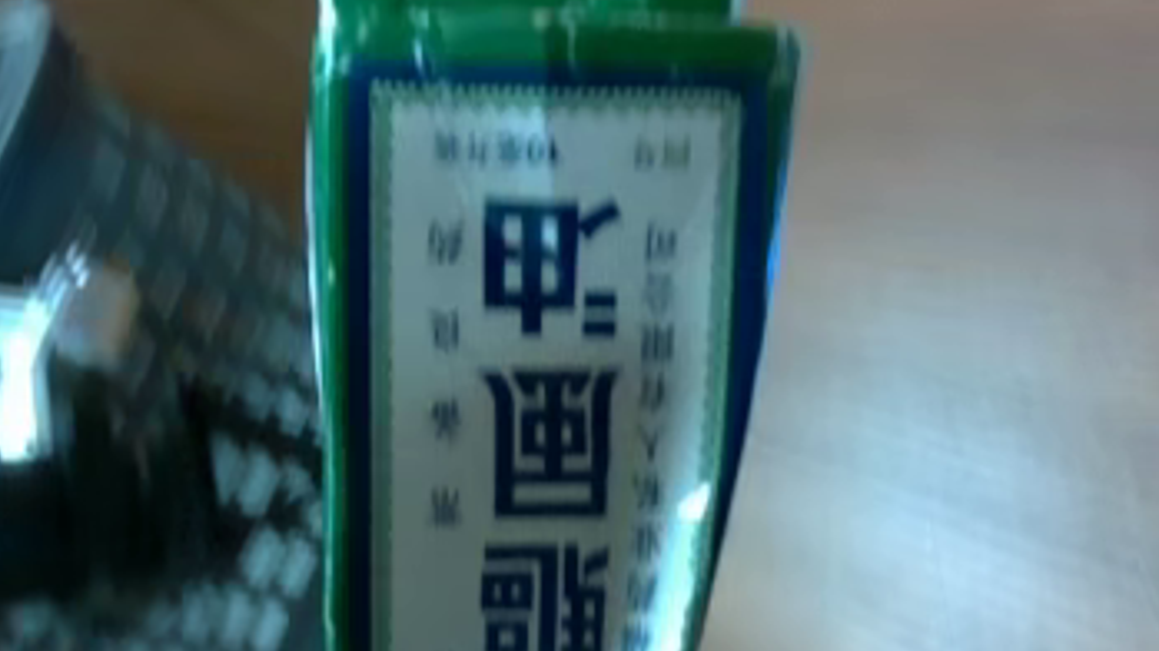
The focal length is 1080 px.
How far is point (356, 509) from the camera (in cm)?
6.1
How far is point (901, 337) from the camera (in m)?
0.408
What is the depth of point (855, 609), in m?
0.383
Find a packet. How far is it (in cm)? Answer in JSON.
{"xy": [549, 111], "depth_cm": 5.6}
